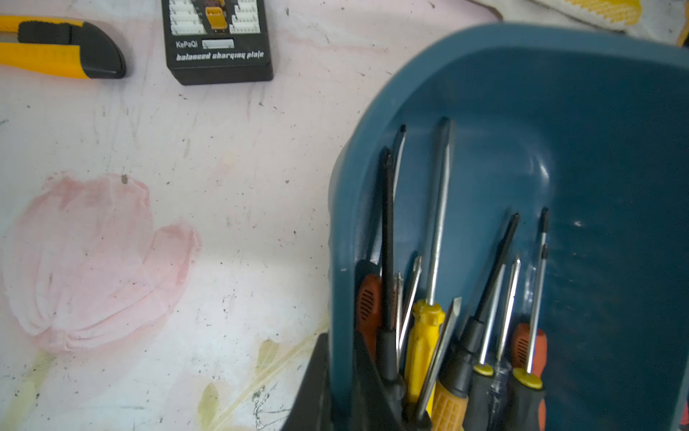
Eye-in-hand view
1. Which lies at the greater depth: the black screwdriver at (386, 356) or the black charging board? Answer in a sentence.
I'd go with the black charging board.
